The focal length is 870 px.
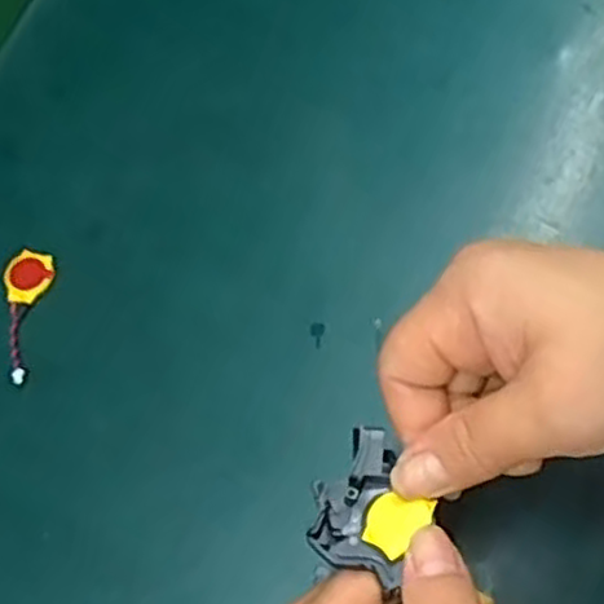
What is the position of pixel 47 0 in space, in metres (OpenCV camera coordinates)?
(-0.118, -0.139, 0.461)

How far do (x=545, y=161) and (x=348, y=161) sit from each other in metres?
0.089

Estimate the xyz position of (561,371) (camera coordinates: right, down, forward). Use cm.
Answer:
(7.2, 1.9, 23.4)

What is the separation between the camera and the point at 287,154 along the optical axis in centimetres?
41.3

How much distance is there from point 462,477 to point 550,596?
0.092 metres

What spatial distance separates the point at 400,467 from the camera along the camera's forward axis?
26.5cm

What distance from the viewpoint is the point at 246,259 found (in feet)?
1.285

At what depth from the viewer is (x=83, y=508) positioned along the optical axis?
34.9 centimetres

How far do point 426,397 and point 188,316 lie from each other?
0.143 metres

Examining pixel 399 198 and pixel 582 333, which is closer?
pixel 582 333

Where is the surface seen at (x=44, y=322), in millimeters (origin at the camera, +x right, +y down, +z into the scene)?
(-108, 11, 388)

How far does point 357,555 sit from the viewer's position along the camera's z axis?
261 millimetres

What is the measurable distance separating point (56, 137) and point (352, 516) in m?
0.248

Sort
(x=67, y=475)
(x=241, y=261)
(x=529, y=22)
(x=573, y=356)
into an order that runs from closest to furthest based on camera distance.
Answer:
(x=573, y=356) → (x=67, y=475) → (x=241, y=261) → (x=529, y=22)

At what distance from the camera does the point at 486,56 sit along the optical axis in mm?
429

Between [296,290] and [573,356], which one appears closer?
[573,356]

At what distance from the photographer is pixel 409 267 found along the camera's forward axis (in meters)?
0.381

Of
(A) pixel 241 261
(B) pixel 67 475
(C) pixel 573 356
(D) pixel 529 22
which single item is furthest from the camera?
(D) pixel 529 22

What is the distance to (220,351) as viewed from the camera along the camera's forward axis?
1.226ft

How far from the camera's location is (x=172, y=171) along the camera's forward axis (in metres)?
0.416

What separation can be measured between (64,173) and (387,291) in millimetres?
157

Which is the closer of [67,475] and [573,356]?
[573,356]

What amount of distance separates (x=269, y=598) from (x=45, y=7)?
30.3 cm
